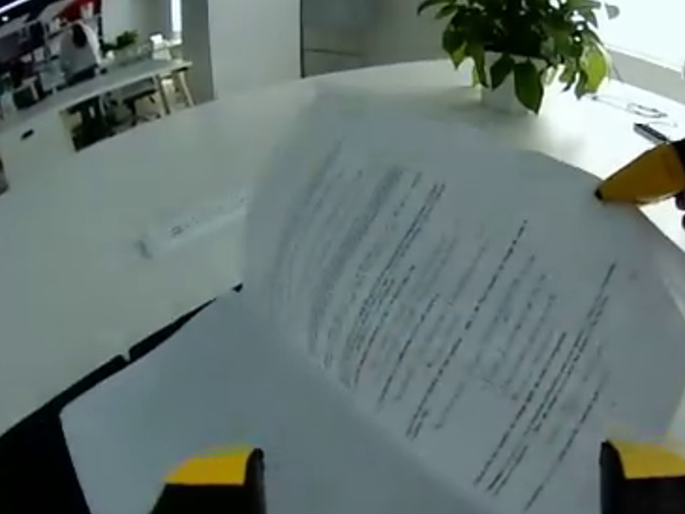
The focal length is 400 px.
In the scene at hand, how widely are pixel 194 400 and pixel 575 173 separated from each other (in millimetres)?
267

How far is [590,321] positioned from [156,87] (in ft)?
13.904

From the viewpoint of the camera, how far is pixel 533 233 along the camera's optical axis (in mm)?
186

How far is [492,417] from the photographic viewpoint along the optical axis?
17.9 cm

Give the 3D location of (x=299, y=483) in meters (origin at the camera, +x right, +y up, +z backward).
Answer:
(-0.029, -0.119, -0.187)

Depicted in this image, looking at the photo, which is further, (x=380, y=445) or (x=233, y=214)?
(x=233, y=214)

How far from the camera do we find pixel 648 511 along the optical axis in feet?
0.169

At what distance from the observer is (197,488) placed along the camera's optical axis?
3.26 inches

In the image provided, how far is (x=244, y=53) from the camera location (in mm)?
2498

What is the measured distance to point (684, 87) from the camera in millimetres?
1381

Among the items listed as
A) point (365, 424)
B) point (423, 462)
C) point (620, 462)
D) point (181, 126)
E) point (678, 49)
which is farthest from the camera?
point (678, 49)

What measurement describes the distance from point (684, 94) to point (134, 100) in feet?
14.802

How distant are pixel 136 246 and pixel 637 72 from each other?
2.382 metres

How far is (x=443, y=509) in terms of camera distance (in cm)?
16.4

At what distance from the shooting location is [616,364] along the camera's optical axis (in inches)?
5.96

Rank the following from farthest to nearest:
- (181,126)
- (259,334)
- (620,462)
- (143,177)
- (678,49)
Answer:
(678,49)
(181,126)
(143,177)
(259,334)
(620,462)

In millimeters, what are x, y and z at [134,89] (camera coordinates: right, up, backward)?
(-2199, 1658, -3363)

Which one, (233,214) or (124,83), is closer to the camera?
(233,214)

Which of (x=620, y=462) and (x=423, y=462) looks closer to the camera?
(x=620, y=462)

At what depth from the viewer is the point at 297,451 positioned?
0.662 feet

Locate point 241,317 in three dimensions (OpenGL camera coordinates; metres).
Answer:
(-0.076, -0.044, -0.285)

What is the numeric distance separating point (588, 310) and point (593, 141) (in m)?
0.612

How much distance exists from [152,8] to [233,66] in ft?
15.799
